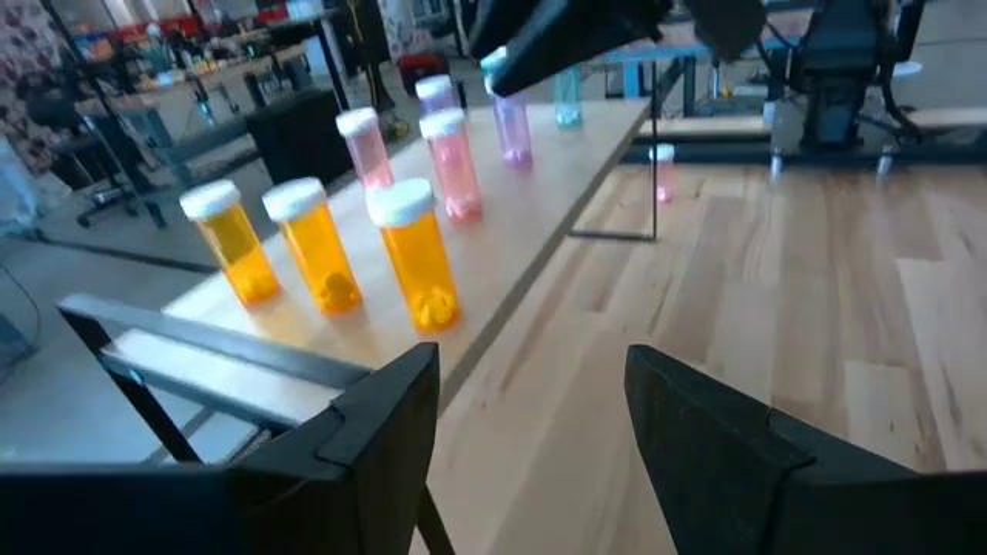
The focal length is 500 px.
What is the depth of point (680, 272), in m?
0.477
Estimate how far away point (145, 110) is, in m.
2.604
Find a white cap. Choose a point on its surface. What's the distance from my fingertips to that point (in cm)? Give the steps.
Where the fingertips would meet: at (542, 369), depth ≈ 11.0 cm
White cap: at (207, 201), depth ≈ 24.3 cm
Ahead = object depth - fingertip depth = 24.3 - 11.0 = 13.3 cm
Right of the fingertips ≈ -15.2 cm
Down from the fingertips ≈ -5.9 cm
Total distance = √(ahead² + right² + down²) = √(13.3² + (-15.2)² + (-5.9)²) = 21.0 cm
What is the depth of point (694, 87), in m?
2.505
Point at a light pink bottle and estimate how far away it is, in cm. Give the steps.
Position in the image: (443, 124)
Edge pixels: (439, 111), (471, 219)
Apparent size = √((471 - 439)² + (219 - 111)²) = 113 px
Physical size ≈ 6.6 cm
Distance from the camera = focal length × physical size / apparent size = 500 × 6.6 / 113 = 29.2 cm
